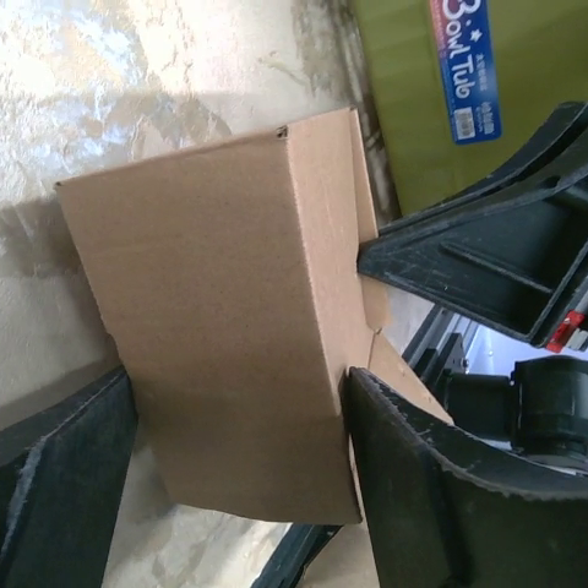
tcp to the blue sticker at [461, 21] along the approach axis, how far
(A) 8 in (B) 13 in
A
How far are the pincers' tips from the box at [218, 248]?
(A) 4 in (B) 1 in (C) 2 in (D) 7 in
C
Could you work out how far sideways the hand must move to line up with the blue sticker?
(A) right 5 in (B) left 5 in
A
